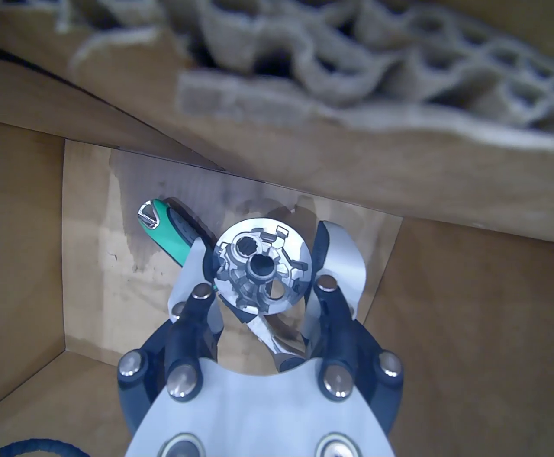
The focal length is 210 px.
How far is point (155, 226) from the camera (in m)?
0.151
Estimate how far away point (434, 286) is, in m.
0.120
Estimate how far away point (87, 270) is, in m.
0.188
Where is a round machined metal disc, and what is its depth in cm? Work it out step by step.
Position in the image: (262, 261)
Edge pixels: (262, 218), (262, 313)
Size in pixels = 313 - 218 = 95 px
Real size ≈ 5.0 cm
Distance from the camera = focal length × real size / size in pixels = 210 × 5.0 / 95 = 11.1 cm
